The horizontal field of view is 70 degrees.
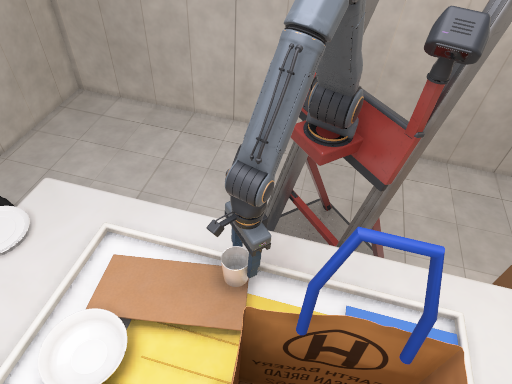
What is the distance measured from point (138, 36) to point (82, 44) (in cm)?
46.3

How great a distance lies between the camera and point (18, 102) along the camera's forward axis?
91.07 inches

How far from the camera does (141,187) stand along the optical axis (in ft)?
7.068

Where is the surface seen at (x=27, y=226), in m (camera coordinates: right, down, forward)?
(-0.636, 0.096, 1.022)

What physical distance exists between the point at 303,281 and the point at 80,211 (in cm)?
67.6

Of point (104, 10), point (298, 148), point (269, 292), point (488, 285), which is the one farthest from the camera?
point (104, 10)

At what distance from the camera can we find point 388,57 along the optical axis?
82.45 inches

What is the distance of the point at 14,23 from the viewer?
85.00 inches

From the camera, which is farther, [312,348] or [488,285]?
[488,285]

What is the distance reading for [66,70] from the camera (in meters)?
2.666

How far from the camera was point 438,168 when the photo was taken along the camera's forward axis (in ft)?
7.990

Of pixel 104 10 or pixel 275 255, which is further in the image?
pixel 104 10

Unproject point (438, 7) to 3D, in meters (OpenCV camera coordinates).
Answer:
(0.925, -0.935, 1.862)

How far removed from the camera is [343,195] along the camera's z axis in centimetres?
220.8

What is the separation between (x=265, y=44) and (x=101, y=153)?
123.1 cm

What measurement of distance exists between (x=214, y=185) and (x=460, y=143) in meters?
1.588

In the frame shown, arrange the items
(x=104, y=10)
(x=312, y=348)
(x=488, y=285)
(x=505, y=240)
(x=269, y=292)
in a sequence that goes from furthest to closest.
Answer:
(x=104, y=10)
(x=505, y=240)
(x=488, y=285)
(x=269, y=292)
(x=312, y=348)

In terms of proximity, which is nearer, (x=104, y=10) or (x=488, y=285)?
(x=488, y=285)

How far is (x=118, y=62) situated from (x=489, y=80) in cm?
234.5

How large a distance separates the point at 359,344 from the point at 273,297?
0.368 metres

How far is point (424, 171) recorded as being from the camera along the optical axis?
2406 millimetres

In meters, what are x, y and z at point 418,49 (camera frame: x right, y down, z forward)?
(0.895, -0.785, 2.024)

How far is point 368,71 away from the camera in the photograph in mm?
2179
